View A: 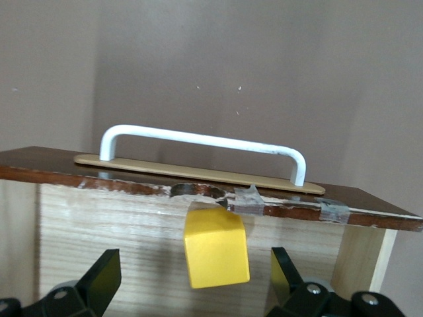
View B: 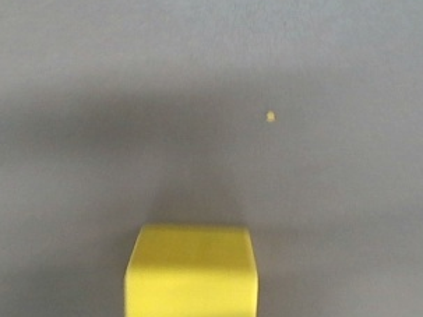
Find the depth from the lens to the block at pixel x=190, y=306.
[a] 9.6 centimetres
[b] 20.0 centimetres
[b]
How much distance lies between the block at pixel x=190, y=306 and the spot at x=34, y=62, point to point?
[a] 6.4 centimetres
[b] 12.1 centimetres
[b]
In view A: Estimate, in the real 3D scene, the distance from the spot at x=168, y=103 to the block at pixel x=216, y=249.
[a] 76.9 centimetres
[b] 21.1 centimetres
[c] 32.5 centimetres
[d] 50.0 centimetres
[b]
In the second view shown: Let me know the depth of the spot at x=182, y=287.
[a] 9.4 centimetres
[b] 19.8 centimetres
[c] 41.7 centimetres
[b]
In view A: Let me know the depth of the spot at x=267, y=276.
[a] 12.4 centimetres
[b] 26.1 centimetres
[b]
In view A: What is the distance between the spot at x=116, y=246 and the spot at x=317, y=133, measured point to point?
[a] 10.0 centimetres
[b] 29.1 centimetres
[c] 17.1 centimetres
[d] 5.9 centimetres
[b]
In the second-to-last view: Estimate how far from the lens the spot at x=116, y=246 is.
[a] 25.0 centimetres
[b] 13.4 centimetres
[a]
